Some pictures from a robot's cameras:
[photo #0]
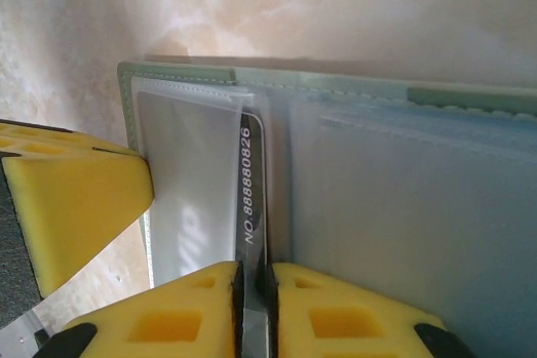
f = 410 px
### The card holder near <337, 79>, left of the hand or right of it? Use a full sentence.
Relative to the end effector, the card holder near <337, 79> falls on the right.

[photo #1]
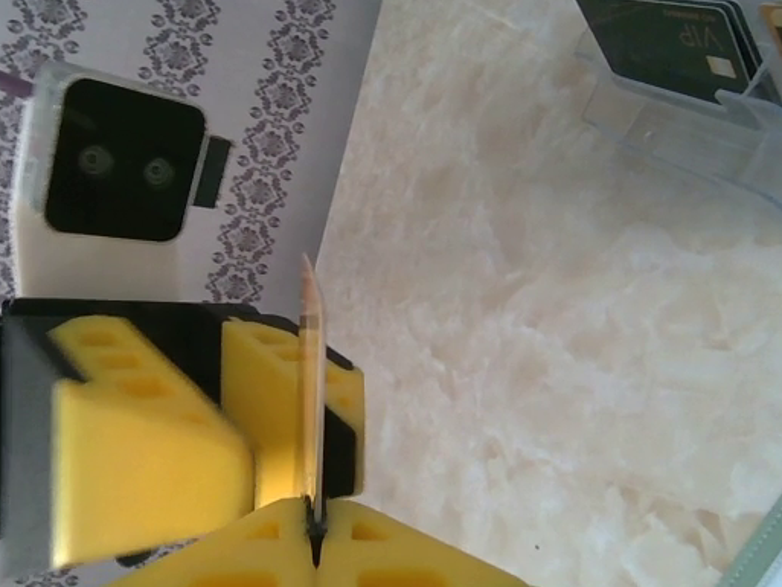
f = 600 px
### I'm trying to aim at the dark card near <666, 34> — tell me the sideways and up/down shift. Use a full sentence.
To center the dark card near <666, 34> on the tool axis, the gripper moves 13 cm to the right and 7 cm up.

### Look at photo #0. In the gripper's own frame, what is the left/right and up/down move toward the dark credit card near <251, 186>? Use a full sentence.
To point right at the dark credit card near <251, 186>, I need to shift 0 cm to the left and 2 cm up.

